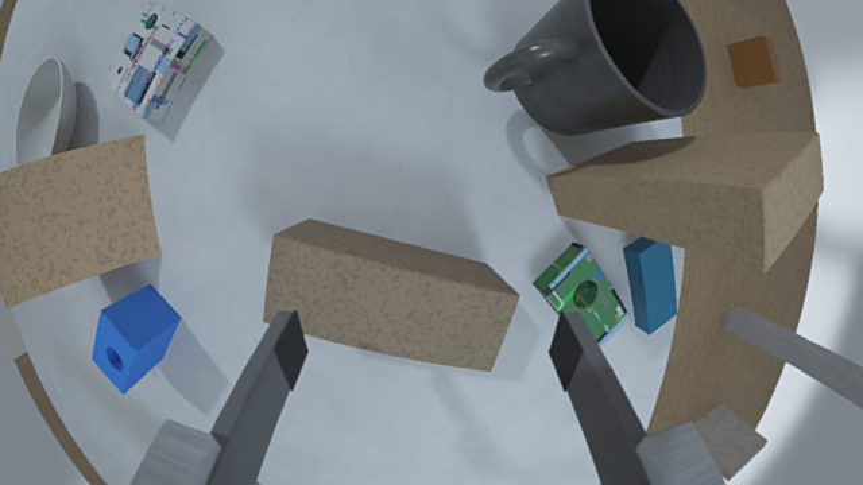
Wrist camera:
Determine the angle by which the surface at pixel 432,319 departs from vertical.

90°.

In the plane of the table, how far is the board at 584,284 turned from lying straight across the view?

47°.

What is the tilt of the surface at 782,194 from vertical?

90°.

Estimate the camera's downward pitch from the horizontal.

77°.

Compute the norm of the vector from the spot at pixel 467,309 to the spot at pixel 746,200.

129 mm.

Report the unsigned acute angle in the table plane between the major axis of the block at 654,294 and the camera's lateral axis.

66°.

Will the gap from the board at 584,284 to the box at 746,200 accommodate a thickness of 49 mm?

No.

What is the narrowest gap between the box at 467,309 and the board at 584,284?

39 mm.

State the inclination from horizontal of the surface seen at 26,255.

47°.

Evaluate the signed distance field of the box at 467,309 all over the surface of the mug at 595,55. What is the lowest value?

100 mm.

